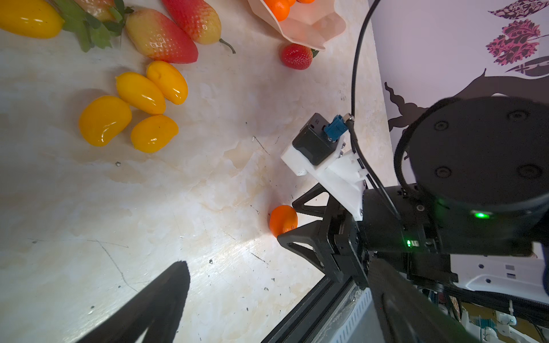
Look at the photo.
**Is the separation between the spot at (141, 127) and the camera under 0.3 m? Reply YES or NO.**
YES

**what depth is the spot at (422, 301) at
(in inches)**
Somewhere near 2.6 in.

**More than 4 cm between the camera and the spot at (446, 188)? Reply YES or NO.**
YES

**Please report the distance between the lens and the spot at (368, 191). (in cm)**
Roughly 19.1 cm.

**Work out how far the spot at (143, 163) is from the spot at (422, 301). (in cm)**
20.4 cm

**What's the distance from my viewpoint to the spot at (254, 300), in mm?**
Estimated at 235 mm.

